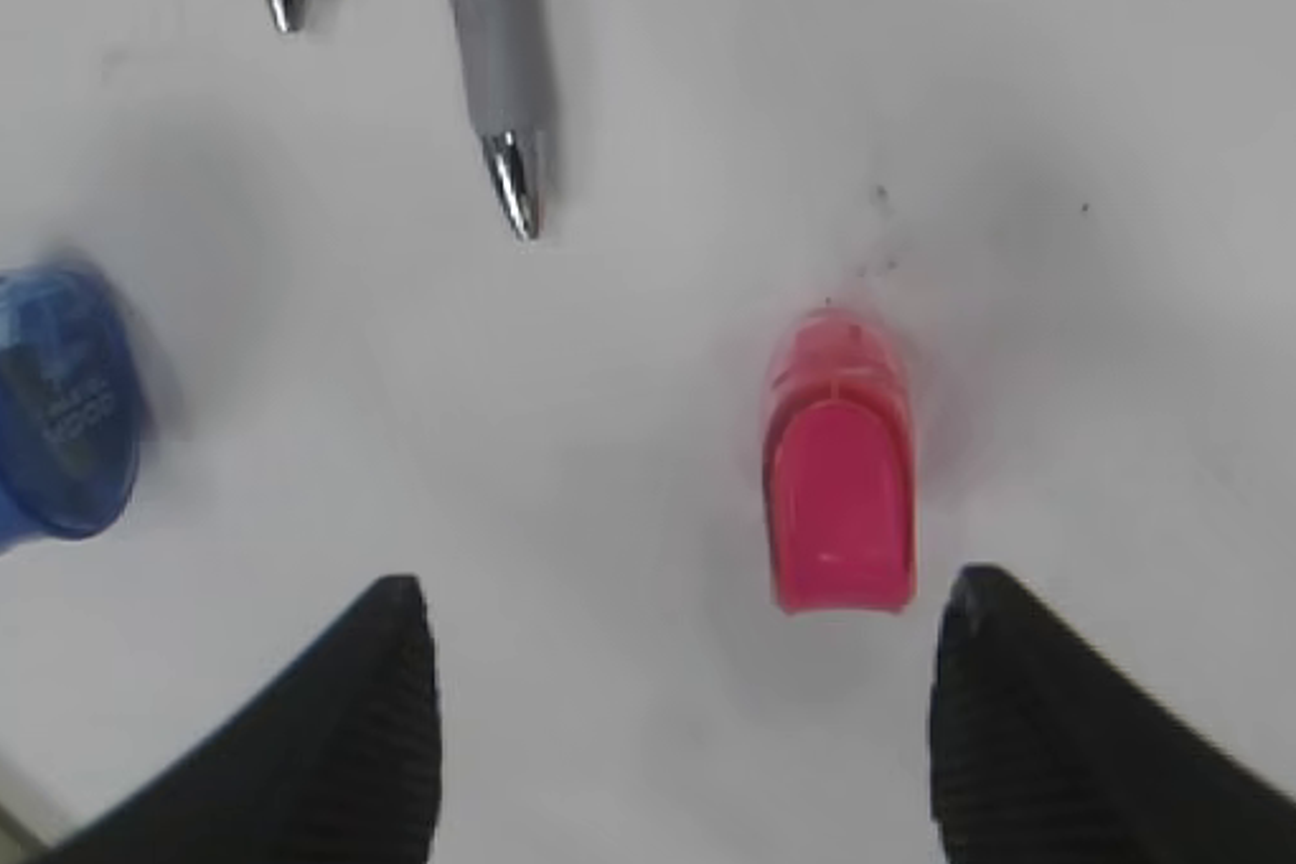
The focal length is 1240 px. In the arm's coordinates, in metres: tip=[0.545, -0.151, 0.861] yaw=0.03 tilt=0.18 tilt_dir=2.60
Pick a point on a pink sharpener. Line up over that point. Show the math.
Pink sharpener: at (839, 484)
Spot straight below the gripper: (737, 358)
Offset right in the image ≈ 0.016 m
Offset up in the image ≈ -0.003 m
Image right, in the arm's axes = (cos(yaw), sin(yaw)) = (cos(0.03), sin(0.03)) = (1.000, 0.030)
Image up, in the arm's axes = (-sin(yaw), cos(yaw)) = (-0.030, 1.000)
Move = offset right · image right + offset up · image up = 0.016 · (1.000, 0.030) + (-0.003) · (-0.030, 1.000) = (0.016, -0.003) m
Goal = tip + move = (0.545, -0.151) + (0.016, -0.003) = (0.561, -0.154) m
Length of the move = √(0.016² + (-0.003)²) = 0.016 m
Lined up already (within 0.02 m)? 0.016 < 0.02, so yes
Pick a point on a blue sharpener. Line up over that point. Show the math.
Blue sharpener: at (13, 410)
Spot straight below the gripper: (737, 358)
Offset right in the image ≈ -0.097 m
Offset up in the image ≈ -0.001 m
Image right, in the arm's axes = (cos(yaw), sin(yaw)) = (cos(0.03), sin(0.03)) = (1.000, 0.030)
Image up, in the arm's axes = (-sin(yaw), cos(yaw)) = (-0.030, 1.000)
Move = offset right · image right + offset up · image up = -0.097 · (1.000, 0.030) + (-0.001) · (-0.030, 1.000) = (-0.097, -0.004) m
Goal = tip + move = (0.545, -0.151) + (-0.097, -0.004) = (0.448, -0.155) m
Length of the move = √((-0.097)² + (-0.004)²) = 0.097 m
Lined up already (within 0.02 m)? 0.097 ≥ 0.02, so no
